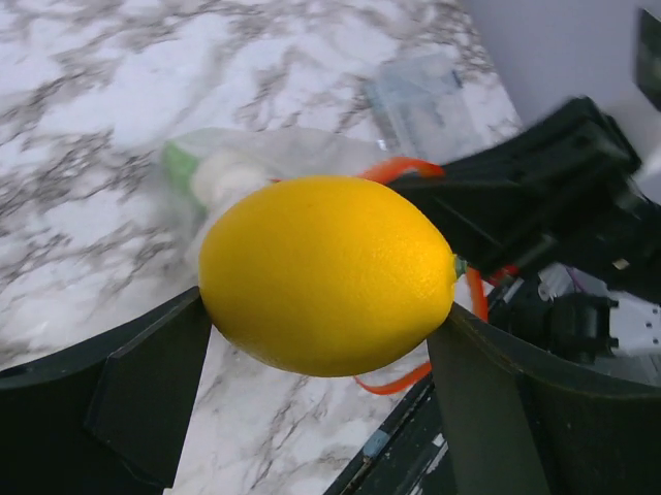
Quick check: width of the yellow fruit seen at (326, 275)? Reply in plain English.
The yellow fruit seen at (326, 275) is approximately 0.077 m in width.

Estimate depth: the yellow fruit seen at (326, 275). Reply in plain English.
Measured from the camera, the yellow fruit seen at (326, 275) is 0.108 m away.

